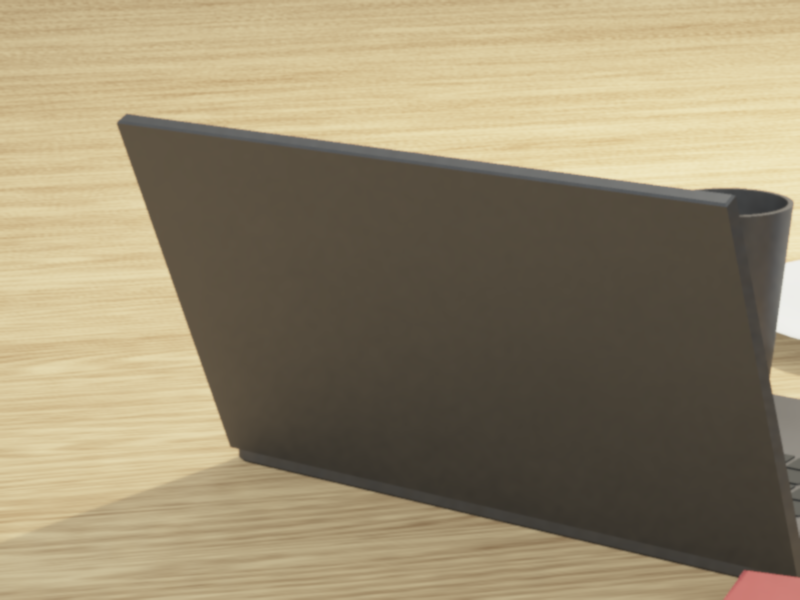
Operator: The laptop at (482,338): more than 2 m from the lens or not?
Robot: No.
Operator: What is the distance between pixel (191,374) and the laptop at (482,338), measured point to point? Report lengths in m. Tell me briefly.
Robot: It comes to 0.34 m.
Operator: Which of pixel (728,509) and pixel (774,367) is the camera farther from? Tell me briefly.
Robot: Pixel (774,367), it's more distant.
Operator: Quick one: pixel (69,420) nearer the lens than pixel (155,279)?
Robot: Yes.
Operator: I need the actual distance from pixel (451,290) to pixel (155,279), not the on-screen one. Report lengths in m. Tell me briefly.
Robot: approx 0.54 m
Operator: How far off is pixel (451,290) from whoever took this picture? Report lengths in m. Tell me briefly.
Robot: Approximately 1.04 m.
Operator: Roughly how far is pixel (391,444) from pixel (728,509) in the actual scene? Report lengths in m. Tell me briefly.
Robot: Somewhere around 0.18 m.
